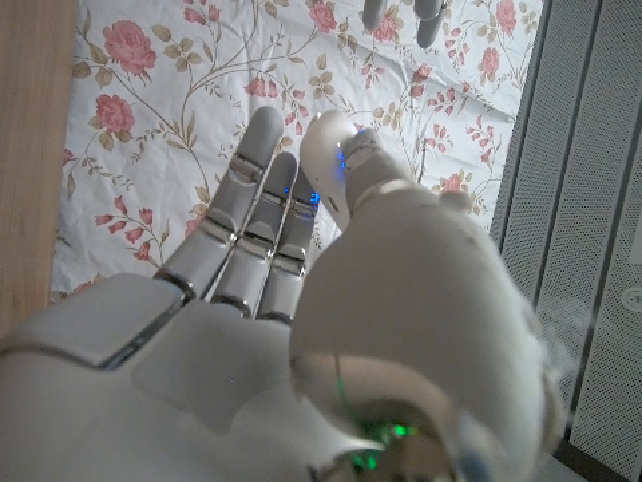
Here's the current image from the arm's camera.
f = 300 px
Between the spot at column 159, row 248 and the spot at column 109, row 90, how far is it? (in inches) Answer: roughly 8.6 inches
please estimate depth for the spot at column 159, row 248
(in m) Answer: roughly 0.465 meters
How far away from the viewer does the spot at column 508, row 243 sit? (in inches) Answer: roughly 54.7 inches
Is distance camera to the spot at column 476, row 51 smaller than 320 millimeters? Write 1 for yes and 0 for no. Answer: 0
